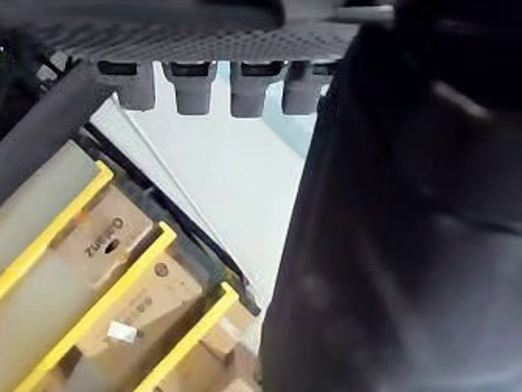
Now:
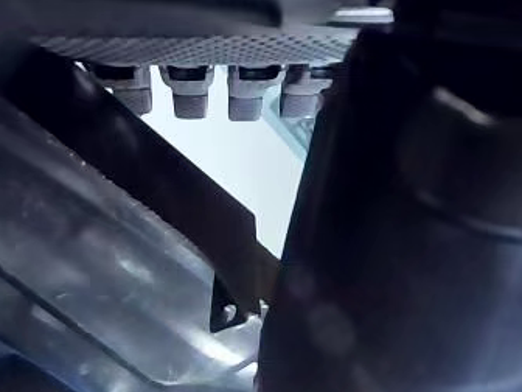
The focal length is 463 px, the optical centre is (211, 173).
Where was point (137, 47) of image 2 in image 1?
on the gripper
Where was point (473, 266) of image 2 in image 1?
on the gripper
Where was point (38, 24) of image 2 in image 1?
on the gripper
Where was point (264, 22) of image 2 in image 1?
on the gripper
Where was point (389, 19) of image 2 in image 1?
on the gripper
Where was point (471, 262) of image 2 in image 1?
on the gripper
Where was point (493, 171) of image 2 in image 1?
on the gripper
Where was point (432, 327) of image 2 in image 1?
on the gripper
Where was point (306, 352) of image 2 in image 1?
on the gripper
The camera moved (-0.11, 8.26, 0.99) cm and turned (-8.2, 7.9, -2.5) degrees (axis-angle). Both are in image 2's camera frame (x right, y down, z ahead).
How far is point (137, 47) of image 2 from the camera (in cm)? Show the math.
Match in image 1: it moves with the camera, so can't triangulate
Depth ≈ 8.6 cm
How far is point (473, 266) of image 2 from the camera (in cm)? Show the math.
Match in image 1: it moves with the camera, so can't triangulate
Depth ≈ 4.6 cm
